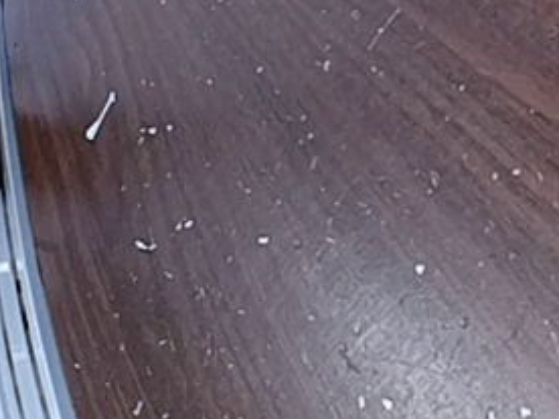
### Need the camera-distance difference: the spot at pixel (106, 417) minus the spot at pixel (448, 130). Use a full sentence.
How much farther the spot at pixel (106, 417) is than the spot at pixel (448, 130) from the camera: 4.1 inches.

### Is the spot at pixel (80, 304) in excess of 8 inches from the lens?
Yes.

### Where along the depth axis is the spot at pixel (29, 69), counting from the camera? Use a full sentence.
Seen from the camera, the spot at pixel (29, 69) lies at a depth of 19.8 inches.

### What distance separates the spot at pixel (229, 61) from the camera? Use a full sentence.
The distance between the lens and the spot at pixel (229, 61) is 11.9 inches.

